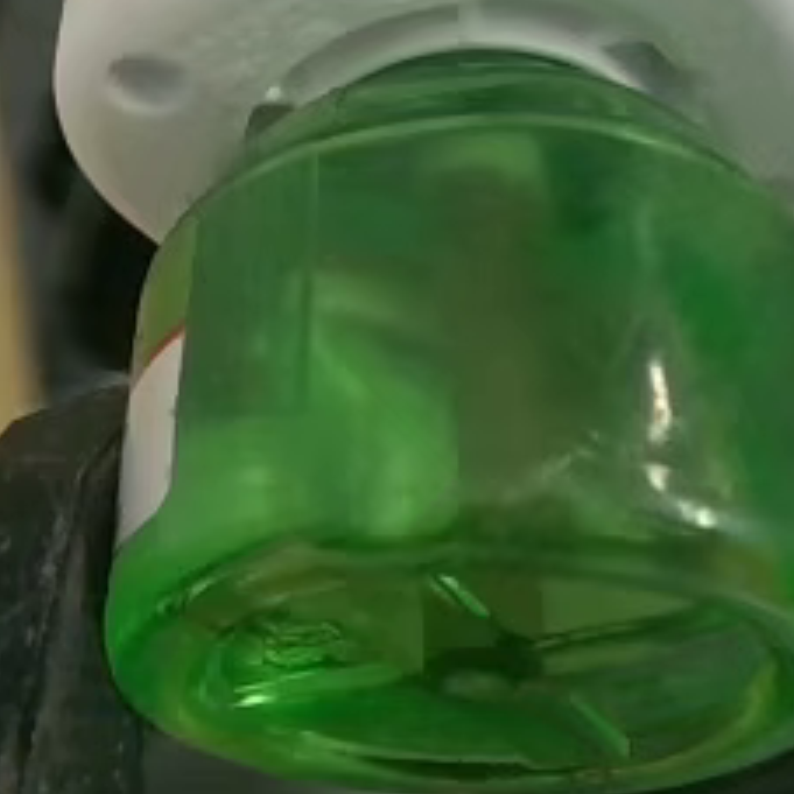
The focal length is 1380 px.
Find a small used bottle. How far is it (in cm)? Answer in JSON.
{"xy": [498, 494], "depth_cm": 6.2}
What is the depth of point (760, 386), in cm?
6.8
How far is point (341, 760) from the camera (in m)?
0.08
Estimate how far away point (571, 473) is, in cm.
6.2
